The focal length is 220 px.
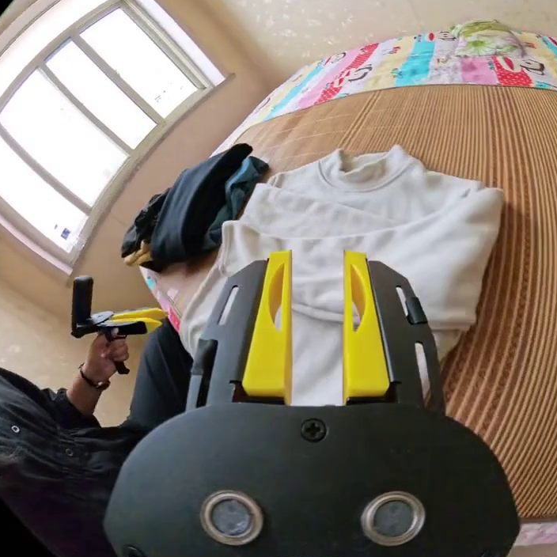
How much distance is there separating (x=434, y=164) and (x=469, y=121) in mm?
151

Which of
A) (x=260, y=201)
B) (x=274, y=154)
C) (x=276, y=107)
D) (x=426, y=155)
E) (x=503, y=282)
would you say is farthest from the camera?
(x=276, y=107)

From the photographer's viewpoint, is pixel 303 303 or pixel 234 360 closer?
pixel 234 360

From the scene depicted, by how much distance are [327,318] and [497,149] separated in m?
0.376

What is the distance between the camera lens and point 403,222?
251mm

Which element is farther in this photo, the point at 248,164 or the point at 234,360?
the point at 248,164

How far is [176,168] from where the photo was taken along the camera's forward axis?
130.8 centimetres

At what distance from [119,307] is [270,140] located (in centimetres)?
146.7

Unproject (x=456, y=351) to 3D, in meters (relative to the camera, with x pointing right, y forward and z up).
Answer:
(0.171, 0.170, -0.077)

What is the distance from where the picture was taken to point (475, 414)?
5.22 inches

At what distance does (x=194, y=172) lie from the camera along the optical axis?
605 mm

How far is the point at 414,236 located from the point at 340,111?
0.508m

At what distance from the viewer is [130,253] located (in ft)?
2.148

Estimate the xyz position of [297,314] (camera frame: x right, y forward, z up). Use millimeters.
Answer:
(24, 290, -47)

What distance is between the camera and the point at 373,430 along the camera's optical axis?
1.75 inches

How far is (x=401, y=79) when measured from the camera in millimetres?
417

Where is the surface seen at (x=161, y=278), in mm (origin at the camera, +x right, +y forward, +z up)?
(-375, 673, -5)

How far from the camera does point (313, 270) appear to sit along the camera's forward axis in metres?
0.297

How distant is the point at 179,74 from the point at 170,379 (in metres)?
1.944

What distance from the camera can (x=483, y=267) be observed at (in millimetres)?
165

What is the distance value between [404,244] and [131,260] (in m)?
0.772

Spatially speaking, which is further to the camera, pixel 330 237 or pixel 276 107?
pixel 276 107

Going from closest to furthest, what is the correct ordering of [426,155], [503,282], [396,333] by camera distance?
[396,333]
[503,282]
[426,155]
